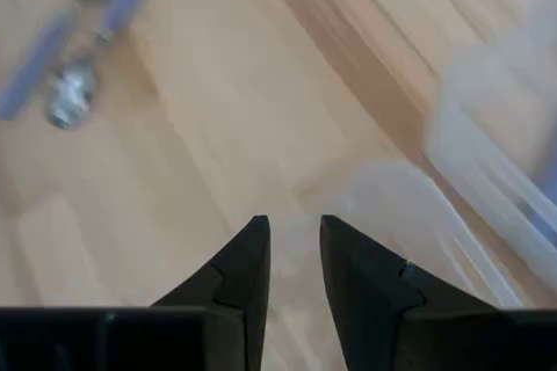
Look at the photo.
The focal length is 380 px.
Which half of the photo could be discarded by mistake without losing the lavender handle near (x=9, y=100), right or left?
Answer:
Right.
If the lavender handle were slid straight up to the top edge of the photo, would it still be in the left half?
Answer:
Yes.
